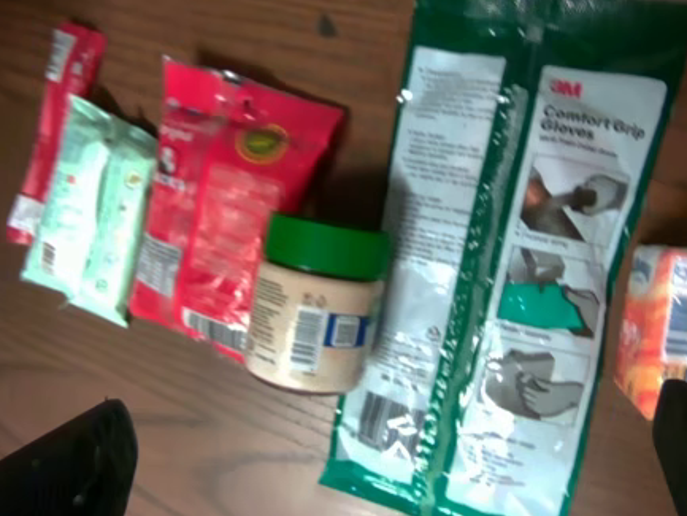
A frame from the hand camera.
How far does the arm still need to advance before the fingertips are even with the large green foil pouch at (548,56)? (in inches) 8 in
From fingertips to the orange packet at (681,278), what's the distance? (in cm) 17 cm
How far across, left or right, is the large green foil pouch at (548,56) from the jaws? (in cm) Right by 8 cm
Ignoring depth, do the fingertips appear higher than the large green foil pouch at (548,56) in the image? No
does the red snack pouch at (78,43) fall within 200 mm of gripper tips No
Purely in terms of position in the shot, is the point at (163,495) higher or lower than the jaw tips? Lower
